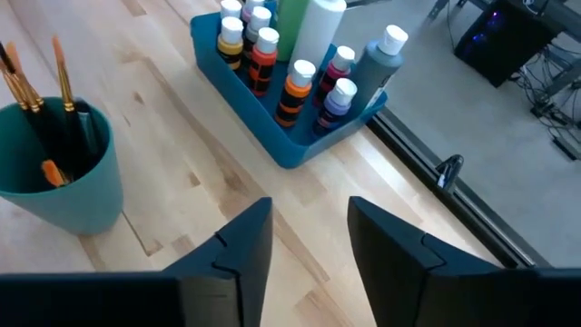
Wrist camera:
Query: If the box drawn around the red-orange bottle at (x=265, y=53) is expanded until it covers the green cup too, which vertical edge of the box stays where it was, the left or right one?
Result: right
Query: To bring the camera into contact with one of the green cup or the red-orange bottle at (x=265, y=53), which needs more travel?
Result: the red-orange bottle
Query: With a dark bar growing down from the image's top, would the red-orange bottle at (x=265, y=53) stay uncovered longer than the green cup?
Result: no
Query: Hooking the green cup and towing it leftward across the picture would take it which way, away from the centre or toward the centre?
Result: away from the centre
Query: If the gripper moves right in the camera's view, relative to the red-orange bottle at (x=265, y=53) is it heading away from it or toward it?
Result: away from it
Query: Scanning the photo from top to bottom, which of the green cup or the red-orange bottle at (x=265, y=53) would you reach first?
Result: the red-orange bottle
